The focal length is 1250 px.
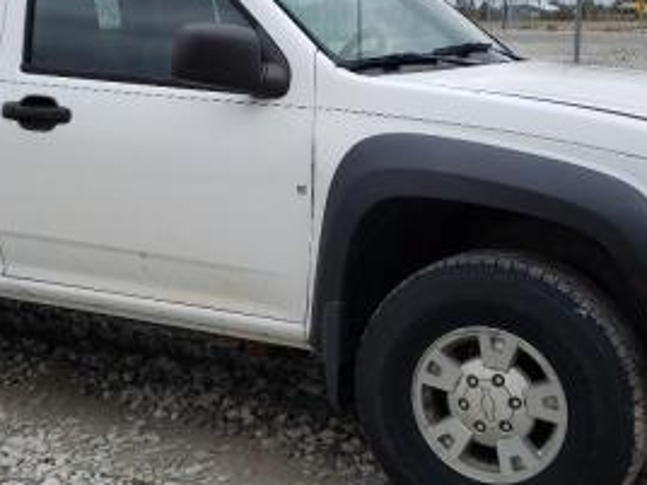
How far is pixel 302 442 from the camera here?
173 inches

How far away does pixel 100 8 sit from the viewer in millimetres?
4266

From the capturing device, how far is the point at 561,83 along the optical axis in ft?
13.1

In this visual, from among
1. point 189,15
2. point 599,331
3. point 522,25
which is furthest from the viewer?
point 522,25

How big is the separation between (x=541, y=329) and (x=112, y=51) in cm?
175

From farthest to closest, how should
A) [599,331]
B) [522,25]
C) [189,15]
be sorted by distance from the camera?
[522,25] → [189,15] → [599,331]

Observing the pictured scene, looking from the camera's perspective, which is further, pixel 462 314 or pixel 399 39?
pixel 399 39

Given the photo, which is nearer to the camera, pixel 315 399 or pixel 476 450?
pixel 476 450

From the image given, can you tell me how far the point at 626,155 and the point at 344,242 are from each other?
85cm

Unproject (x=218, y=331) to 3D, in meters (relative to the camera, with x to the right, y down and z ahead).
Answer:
(-0.35, 0.29, 4.10)

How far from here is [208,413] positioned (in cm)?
466

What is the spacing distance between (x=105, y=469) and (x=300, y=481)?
2.16 ft

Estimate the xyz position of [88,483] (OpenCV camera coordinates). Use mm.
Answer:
(-762, 782, 4025)

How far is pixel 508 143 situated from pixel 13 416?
2.20 metres

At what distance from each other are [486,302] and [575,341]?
26 cm

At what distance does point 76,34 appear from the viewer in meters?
4.28

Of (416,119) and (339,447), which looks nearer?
(416,119)

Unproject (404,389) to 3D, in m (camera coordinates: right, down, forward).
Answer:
(0.23, 0.43, 3.66)

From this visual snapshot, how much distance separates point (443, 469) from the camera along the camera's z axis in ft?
12.0

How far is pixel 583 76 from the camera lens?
4.28 meters

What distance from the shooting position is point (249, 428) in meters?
4.54

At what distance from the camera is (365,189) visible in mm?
3644

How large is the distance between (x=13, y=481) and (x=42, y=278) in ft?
2.43
